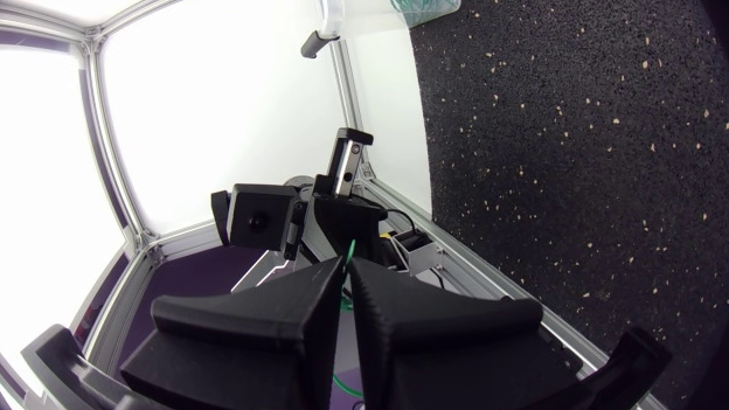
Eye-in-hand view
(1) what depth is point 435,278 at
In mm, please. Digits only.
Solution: 603
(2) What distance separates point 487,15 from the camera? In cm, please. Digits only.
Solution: 21.3
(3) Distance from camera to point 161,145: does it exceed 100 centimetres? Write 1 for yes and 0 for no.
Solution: 0
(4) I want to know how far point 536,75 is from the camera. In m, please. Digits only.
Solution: 0.196
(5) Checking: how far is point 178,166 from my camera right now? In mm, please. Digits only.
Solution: 629
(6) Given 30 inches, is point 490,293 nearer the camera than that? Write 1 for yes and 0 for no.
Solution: 1
